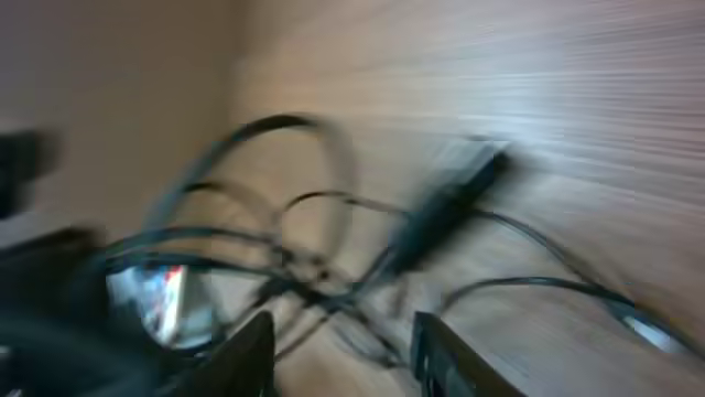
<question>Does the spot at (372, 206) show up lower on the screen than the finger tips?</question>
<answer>no</answer>
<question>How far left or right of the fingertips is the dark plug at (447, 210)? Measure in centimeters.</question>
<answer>6.6 right</answer>
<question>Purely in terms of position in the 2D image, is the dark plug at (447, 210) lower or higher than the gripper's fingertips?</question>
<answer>higher</answer>
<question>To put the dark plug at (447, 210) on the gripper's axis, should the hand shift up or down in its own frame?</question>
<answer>down</answer>
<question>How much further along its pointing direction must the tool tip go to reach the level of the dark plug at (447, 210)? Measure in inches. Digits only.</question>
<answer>5.7</answer>
